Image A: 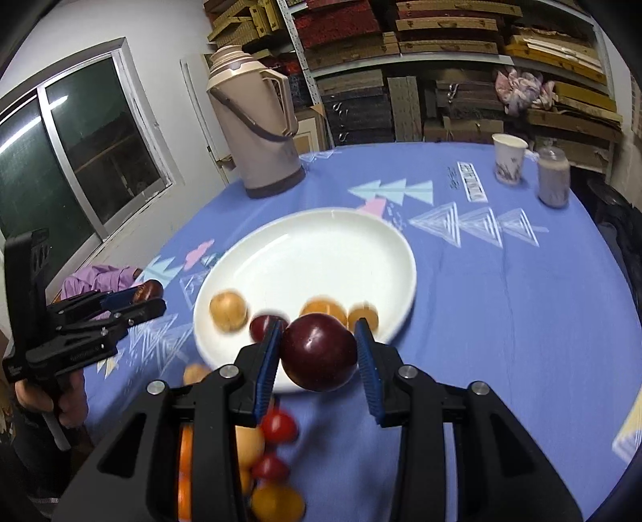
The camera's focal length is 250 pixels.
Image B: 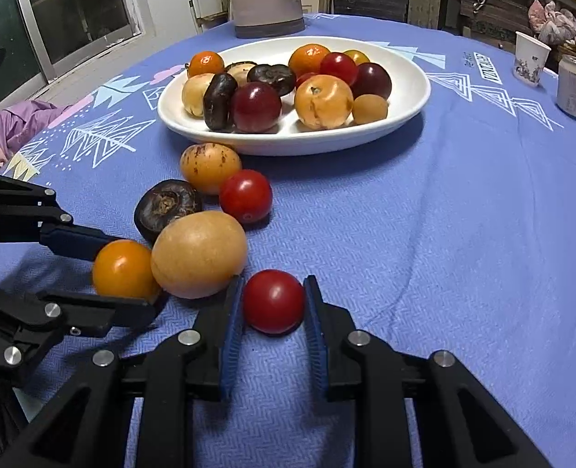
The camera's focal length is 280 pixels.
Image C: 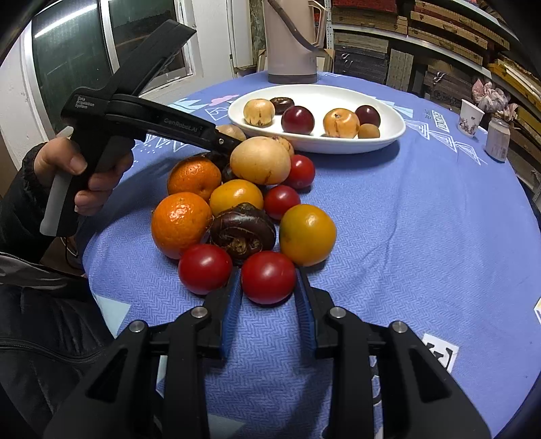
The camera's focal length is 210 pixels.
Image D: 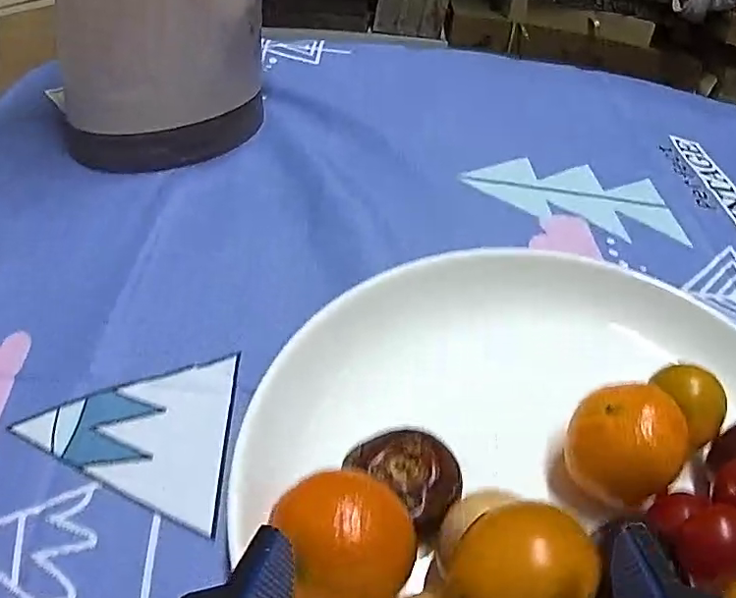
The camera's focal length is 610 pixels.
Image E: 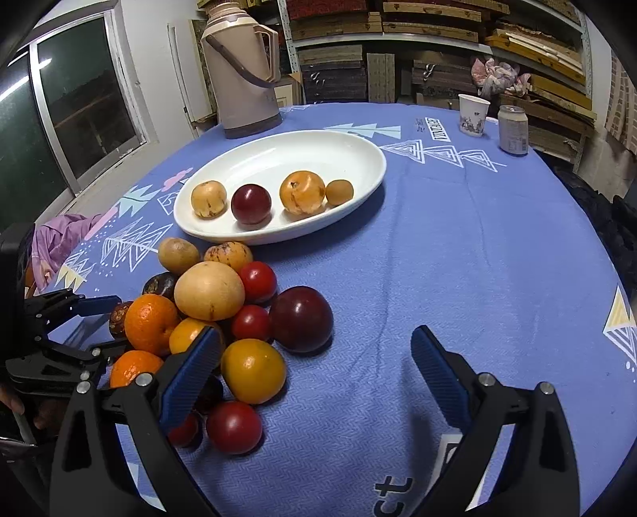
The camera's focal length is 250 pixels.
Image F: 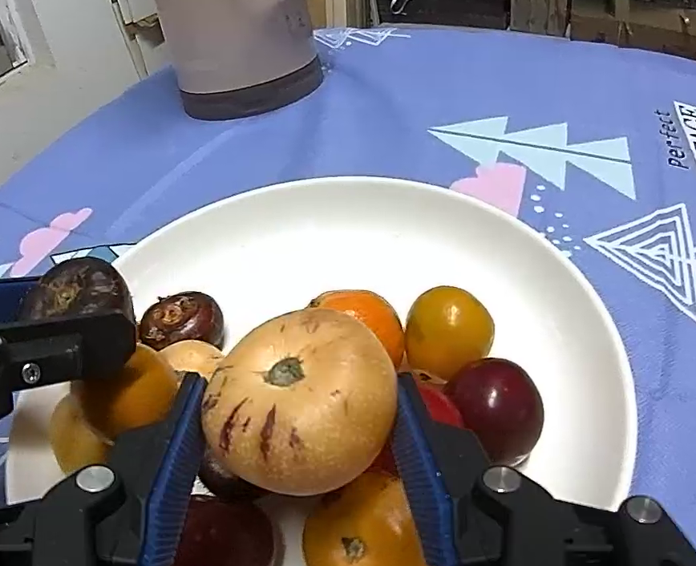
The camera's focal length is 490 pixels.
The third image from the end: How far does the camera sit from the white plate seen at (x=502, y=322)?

Roughly 27.5 cm from the viewpoint.

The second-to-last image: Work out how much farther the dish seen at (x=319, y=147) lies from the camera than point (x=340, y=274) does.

14.8 cm.

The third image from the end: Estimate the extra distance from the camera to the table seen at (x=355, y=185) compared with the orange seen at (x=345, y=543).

My estimate is 23.4 cm.

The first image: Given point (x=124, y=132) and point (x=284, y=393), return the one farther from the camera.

Point (x=124, y=132) is further away.

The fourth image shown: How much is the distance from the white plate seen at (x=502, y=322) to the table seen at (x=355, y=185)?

Straight line: 15.8 cm.

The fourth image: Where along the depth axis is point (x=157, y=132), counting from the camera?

Estimated at 38.7 cm.

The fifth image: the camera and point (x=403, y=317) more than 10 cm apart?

yes

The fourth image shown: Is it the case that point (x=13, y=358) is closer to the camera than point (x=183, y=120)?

yes

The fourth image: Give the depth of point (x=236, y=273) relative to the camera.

That's 31.7 cm.

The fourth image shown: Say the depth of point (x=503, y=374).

The camera is 26.1 cm from point (x=503, y=374).

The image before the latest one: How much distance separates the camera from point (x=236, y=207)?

Roughly 22.1 cm.

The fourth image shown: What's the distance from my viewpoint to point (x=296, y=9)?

Roughly 127.9 cm.

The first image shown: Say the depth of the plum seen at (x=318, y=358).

Roughly 10.6 cm from the viewpoint.

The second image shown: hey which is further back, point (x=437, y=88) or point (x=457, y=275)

That's point (x=437, y=88).

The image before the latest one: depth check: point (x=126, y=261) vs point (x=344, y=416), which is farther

I think point (x=126, y=261).

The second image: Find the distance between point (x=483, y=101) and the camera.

Somewhere near 24.8 cm.

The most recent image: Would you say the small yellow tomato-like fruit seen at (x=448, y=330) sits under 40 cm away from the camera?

yes

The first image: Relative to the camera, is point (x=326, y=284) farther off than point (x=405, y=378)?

yes

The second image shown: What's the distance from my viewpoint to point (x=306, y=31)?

Approximately 46.7 cm.

